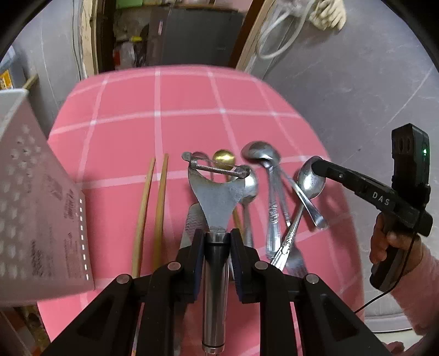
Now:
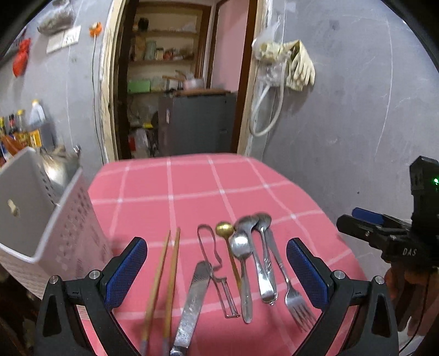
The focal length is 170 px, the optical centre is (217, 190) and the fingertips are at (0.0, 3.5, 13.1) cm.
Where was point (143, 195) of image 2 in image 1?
[122, 112]
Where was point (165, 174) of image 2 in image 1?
[152, 86]
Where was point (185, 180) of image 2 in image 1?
[178, 94]
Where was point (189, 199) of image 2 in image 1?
[181, 116]
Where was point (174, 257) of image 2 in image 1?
[160, 196]
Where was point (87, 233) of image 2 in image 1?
[41, 188]
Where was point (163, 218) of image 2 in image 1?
[147, 141]
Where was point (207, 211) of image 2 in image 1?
[203, 133]
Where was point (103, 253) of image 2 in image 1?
[69, 205]
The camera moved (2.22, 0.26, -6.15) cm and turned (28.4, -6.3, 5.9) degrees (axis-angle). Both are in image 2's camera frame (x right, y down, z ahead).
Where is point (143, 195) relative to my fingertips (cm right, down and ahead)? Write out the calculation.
Same point in image 1: (122, 112)
Lens distortion: too large to triangulate
Estimated depth ≈ 30.9 cm
Right of the camera ≈ -14.4 cm
Down from the camera ≈ 0.9 cm
From the fingertips = (right, down, depth) − fingertips = (-14.4, 0.9, 30.9) − (0.0, 3.5, 13.1) = (-14.4, -2.6, 17.8) cm
Between the fingers? no
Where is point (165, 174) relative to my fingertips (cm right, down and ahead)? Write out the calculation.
Same point in image 1: (152, 86)
Lens distortion: too large to triangulate
Estimated depth ≈ 36.1 cm
Right of the camera ≈ -11.5 cm
Down from the camera ≈ -3.5 cm
From the fingertips = (right, down, depth) − fingertips = (-11.5, -3.5, 36.1) − (0.0, 3.5, 13.1) = (-11.5, -7.0, 23.0) cm
Between the fingers? no
